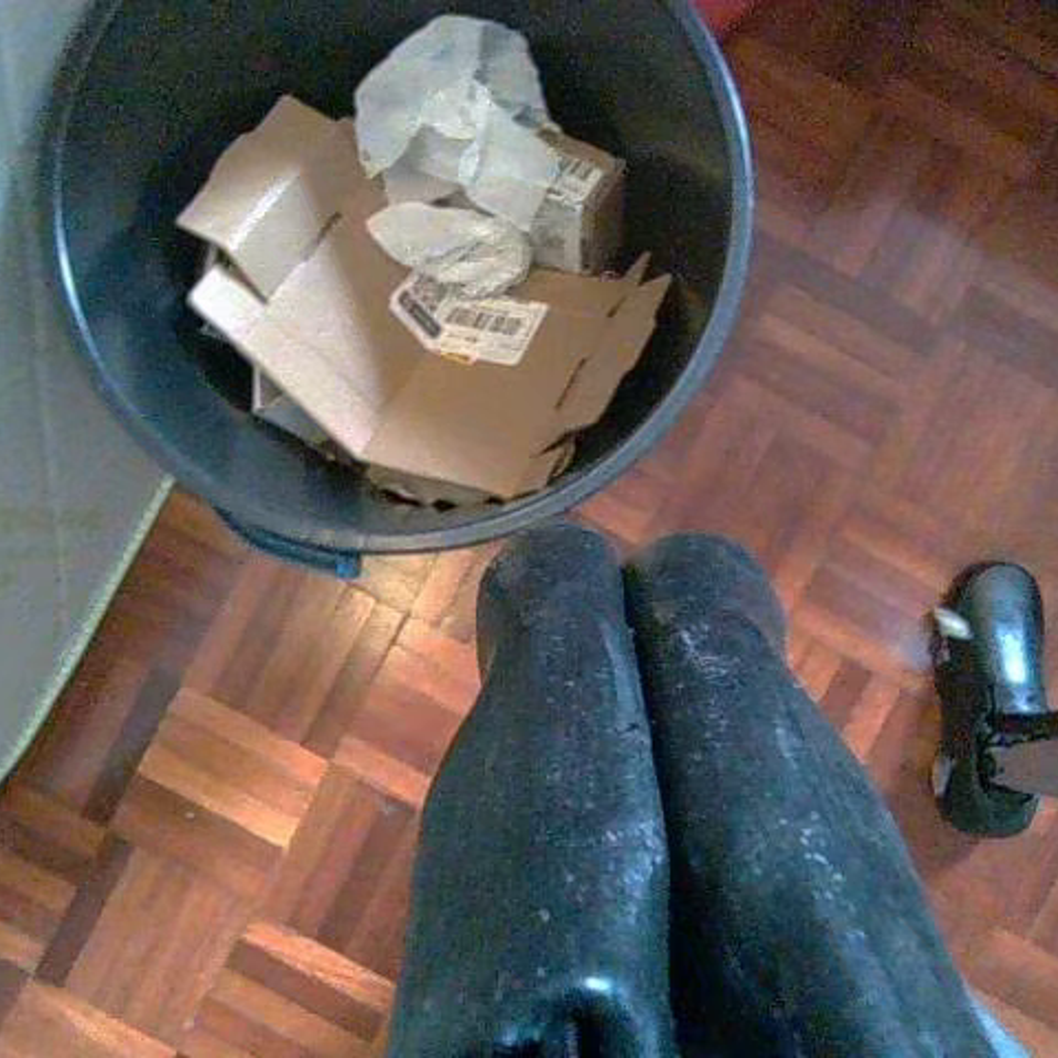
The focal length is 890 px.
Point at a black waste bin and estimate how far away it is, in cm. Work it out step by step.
Pixel: (713, 245)
Opposite edges: (56, 286), (743, 286)
Apparent size = 743 - 56 = 687 px
Real size ~ 29.2 cm
Distance from the camera = focal length * real size / apparent size = 890 * 29.2 / 687 = 37.8 cm
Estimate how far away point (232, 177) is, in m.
0.46
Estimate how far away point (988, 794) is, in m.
0.65
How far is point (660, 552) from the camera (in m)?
0.09
